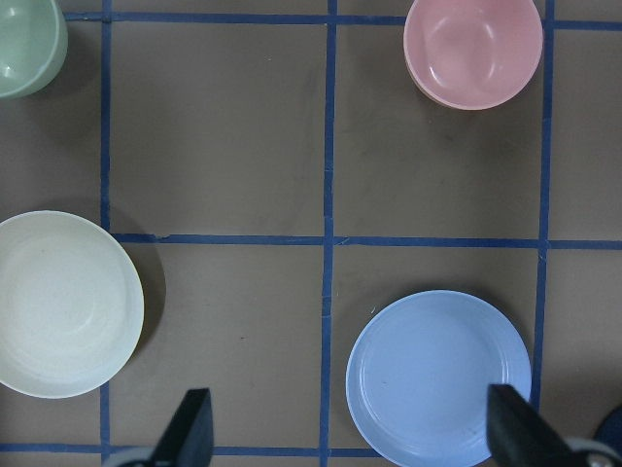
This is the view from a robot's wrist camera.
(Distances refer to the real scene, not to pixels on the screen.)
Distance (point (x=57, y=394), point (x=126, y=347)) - 88 mm
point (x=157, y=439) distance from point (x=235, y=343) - 140 mm
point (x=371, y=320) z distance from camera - 477 mm
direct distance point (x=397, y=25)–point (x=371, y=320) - 318 mm
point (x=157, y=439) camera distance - 508 mm
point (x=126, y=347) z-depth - 481 mm
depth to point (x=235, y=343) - 503 mm
